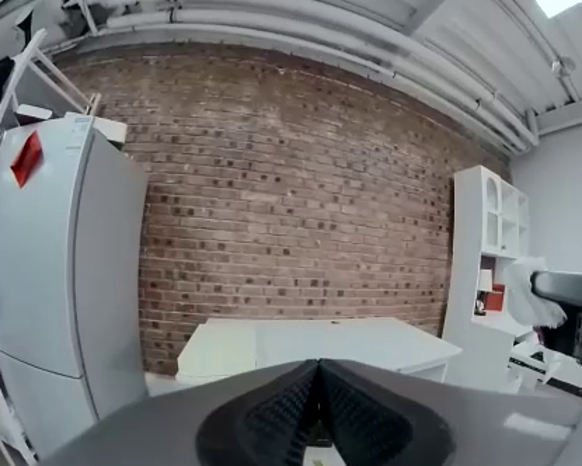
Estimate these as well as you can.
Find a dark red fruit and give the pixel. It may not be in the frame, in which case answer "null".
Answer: null
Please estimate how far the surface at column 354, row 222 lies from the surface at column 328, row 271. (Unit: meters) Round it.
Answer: 0.4
